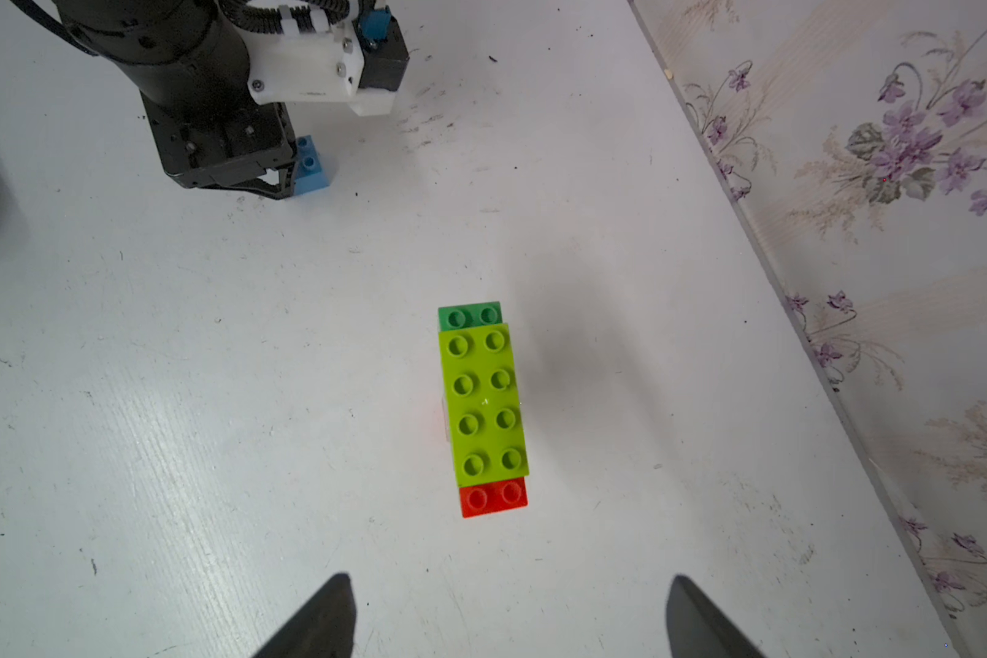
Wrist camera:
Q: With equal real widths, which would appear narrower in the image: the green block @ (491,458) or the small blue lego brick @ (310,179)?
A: The small blue lego brick
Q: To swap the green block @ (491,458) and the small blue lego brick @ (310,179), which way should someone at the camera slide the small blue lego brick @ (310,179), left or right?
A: Right
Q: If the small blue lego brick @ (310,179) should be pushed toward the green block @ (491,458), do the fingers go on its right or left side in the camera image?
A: Left
